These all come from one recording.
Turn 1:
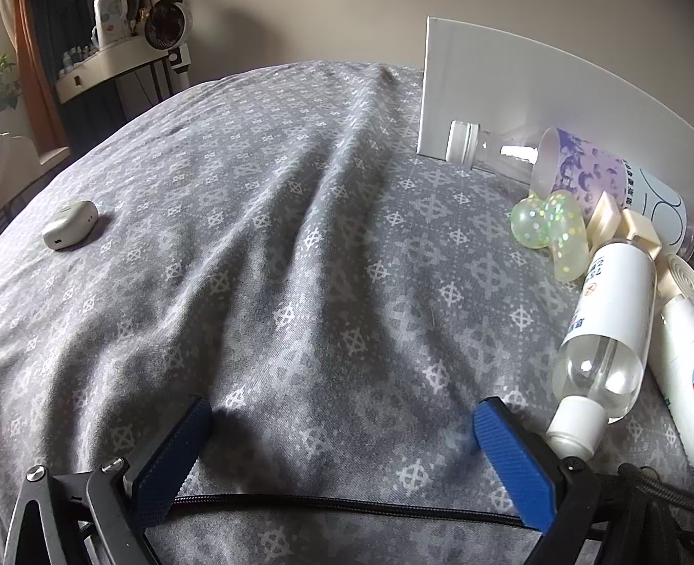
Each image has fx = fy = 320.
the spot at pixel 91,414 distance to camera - 9.6 cm.
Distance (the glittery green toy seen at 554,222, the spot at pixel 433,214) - 7.4 cm.
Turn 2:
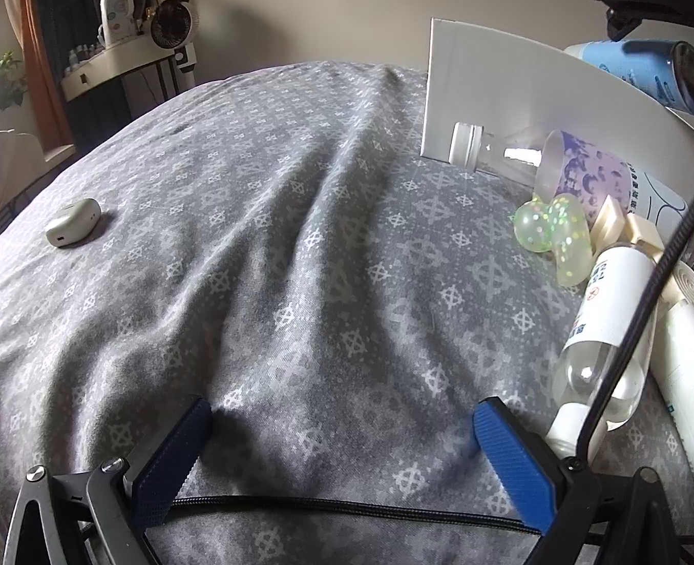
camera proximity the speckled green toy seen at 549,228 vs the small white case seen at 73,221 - The speckled green toy.
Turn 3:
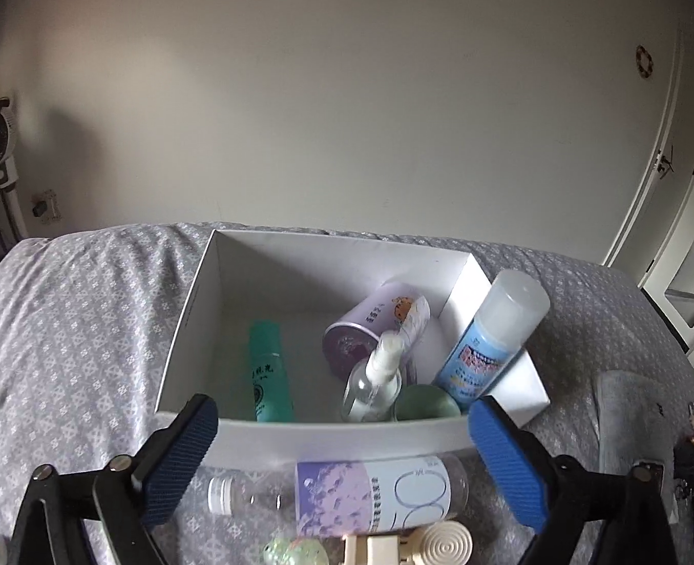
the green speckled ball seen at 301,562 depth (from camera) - 15.9 cm.
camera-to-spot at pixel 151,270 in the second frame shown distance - 15.6 cm.
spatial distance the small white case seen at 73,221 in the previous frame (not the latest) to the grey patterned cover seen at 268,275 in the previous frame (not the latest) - 18.6 cm.
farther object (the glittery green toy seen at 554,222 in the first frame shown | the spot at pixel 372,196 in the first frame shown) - The spot at pixel 372,196 in the first frame shown.
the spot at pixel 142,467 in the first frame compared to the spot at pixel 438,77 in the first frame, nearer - The spot at pixel 142,467 in the first frame.
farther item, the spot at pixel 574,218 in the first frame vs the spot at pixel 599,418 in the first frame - The spot at pixel 574,218 in the first frame.
